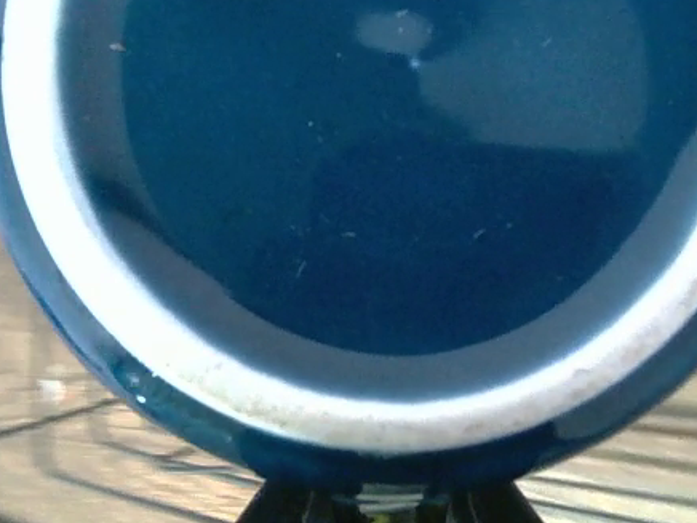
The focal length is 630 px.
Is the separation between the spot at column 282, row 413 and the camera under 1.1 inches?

no

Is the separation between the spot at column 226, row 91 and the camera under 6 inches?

yes

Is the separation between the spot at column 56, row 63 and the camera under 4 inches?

yes

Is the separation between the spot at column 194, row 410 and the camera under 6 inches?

yes

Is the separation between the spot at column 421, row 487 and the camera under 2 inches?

no

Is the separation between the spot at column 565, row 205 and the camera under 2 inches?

no

